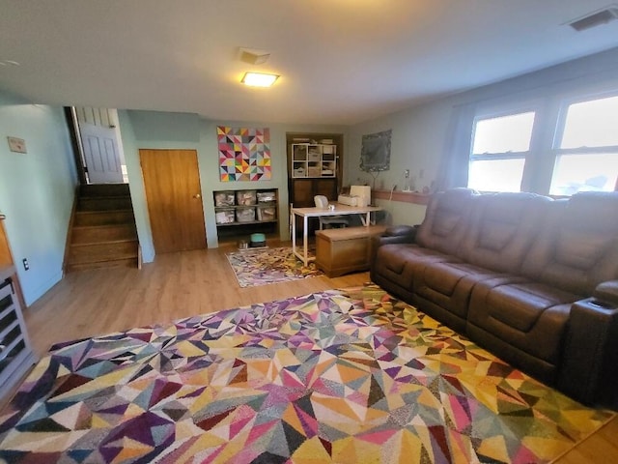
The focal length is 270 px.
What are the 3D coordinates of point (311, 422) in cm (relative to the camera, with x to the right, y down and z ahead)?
(1, 104, 145)

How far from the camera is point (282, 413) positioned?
151 centimetres

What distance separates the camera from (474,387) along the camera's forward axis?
1679 millimetres

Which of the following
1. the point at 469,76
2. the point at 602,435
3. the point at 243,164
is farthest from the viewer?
the point at 243,164

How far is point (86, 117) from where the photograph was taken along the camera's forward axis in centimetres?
488

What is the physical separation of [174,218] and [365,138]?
3.67 m

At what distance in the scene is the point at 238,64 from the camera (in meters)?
2.21

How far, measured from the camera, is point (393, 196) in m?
4.30

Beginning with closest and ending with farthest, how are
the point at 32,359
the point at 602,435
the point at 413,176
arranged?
the point at 602,435, the point at 32,359, the point at 413,176

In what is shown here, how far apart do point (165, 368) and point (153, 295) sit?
4.64ft

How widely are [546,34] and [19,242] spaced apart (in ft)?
16.2

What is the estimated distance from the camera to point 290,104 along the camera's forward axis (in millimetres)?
3613

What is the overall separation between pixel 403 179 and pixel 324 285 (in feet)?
6.91

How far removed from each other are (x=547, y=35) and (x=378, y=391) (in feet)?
8.55

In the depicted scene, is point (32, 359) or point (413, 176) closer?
point (32, 359)

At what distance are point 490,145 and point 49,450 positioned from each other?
4.30 meters

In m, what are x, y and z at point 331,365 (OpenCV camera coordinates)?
(0.16, 0.94, 1.88)

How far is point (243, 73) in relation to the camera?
242cm

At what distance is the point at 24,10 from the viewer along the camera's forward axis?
56.0 inches

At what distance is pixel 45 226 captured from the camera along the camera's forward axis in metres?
3.33

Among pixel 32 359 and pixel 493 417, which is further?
pixel 32 359

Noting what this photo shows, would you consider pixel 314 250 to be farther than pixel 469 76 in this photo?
Yes

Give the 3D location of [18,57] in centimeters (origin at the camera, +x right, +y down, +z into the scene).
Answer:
(-215, -129, 198)
